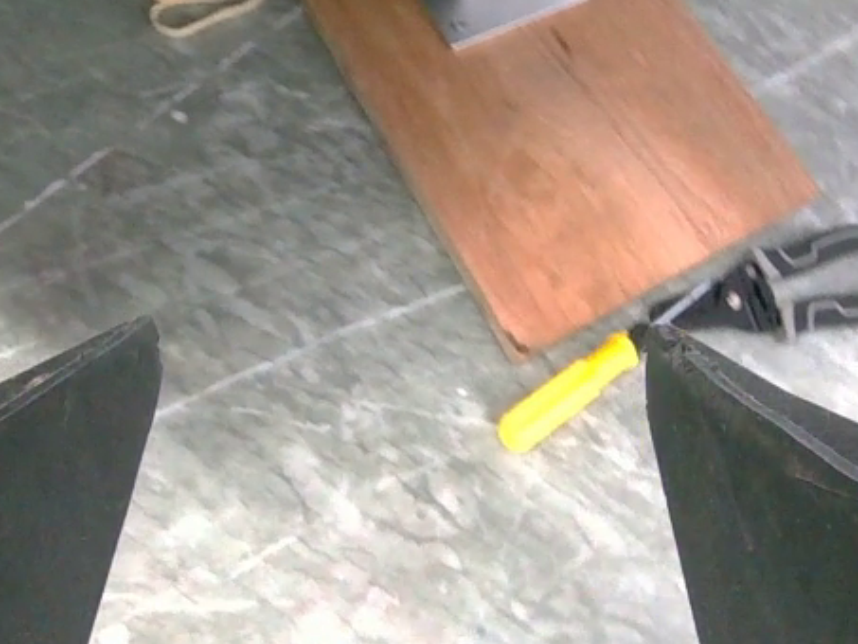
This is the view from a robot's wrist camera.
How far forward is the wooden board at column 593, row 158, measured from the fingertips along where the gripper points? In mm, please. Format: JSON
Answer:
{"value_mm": 246}
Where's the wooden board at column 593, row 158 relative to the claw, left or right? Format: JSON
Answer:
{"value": "right"}
